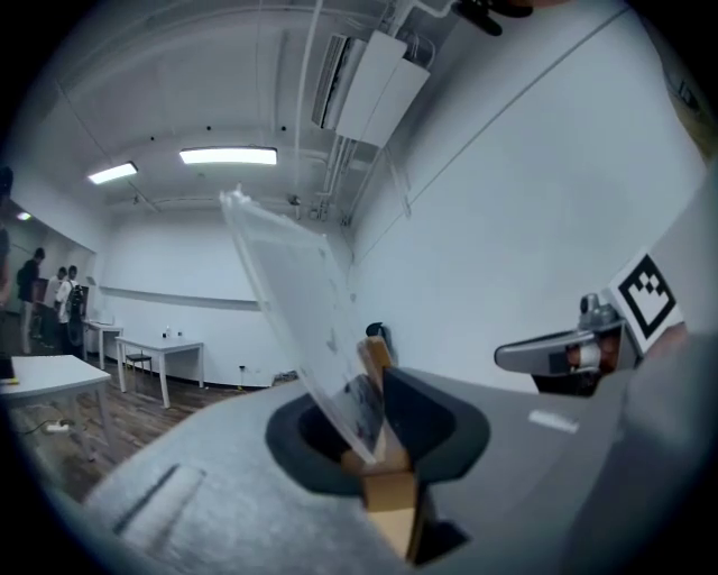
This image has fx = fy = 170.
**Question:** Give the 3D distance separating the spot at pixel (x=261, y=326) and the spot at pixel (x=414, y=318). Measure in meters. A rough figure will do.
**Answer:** 2.1 metres

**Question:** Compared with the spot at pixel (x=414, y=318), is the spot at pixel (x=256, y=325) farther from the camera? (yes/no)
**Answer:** Yes

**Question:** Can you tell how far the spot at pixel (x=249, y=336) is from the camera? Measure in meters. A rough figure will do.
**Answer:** 2.1 metres

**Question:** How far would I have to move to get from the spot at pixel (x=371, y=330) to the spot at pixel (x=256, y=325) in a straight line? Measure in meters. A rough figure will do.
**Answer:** 1.8 metres

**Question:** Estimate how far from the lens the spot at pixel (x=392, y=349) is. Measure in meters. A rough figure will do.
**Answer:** 1.5 metres

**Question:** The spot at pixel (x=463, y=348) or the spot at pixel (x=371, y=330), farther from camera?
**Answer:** The spot at pixel (x=371, y=330)

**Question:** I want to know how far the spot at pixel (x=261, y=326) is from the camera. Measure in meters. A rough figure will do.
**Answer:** 2.2 metres

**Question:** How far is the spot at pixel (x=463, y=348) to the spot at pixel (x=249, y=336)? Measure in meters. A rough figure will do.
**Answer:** 2.6 metres

